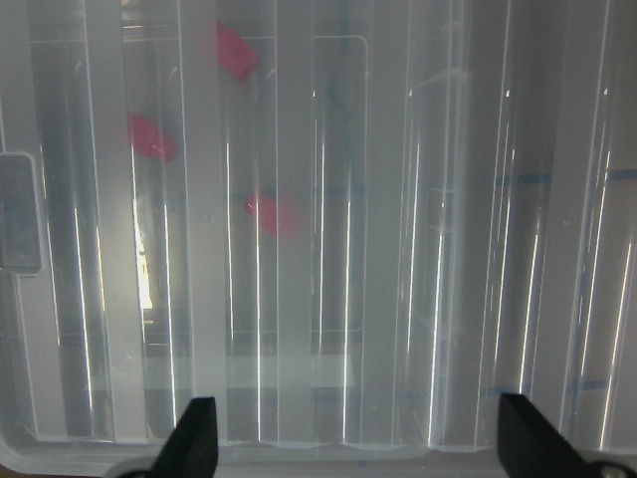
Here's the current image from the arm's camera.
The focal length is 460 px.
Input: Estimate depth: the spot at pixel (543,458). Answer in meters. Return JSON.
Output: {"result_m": 0.115}
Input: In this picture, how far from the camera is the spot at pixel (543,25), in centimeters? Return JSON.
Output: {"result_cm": 46.2}
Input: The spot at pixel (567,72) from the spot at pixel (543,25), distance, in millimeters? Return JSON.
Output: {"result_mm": 53}
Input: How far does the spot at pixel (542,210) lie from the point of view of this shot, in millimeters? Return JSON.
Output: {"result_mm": 495}
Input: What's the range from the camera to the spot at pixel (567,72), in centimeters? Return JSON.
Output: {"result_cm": 47.0}
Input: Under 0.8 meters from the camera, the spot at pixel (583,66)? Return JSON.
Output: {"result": true}
